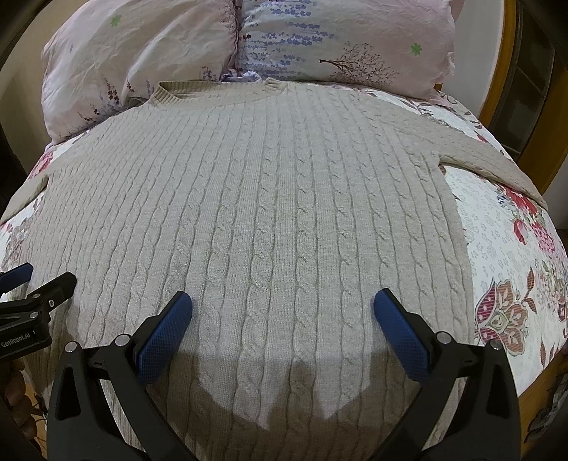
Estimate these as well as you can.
**Question:** Let me check the distance from pixel [464, 259] to pixel [276, 388].
A: 0.153 m
B: 0.109 m
C: 0.077 m
D: 0.215 m
**Answer:** A: 0.153 m

**Question:** I want the depth gap: how far behind pixel [276, 388] is pixel [430, 199]?
A: 0.117 m
B: 0.204 m
C: 0.068 m
**Answer:** C: 0.068 m

**Question:** Need the closer of pixel [193, 254] and pixel [329, 73] to the camera.
A: pixel [329, 73]
B: pixel [193, 254]
**Answer:** B: pixel [193, 254]

